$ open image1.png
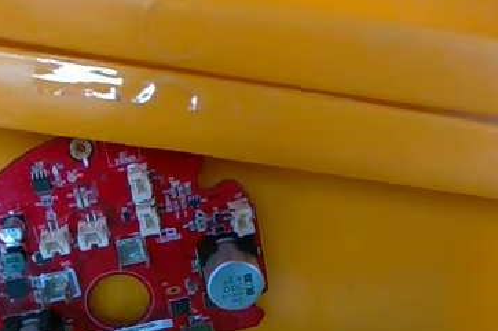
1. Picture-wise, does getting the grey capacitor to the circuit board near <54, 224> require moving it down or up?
up
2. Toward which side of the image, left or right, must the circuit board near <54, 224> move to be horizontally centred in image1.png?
right
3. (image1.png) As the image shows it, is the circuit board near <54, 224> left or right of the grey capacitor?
left
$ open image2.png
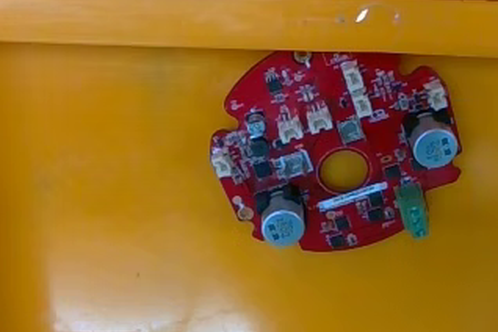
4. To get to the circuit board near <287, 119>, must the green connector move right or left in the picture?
left
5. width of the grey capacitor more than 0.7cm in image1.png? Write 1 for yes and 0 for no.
1
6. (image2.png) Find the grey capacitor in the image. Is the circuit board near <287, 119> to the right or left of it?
left
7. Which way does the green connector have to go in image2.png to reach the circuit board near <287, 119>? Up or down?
up
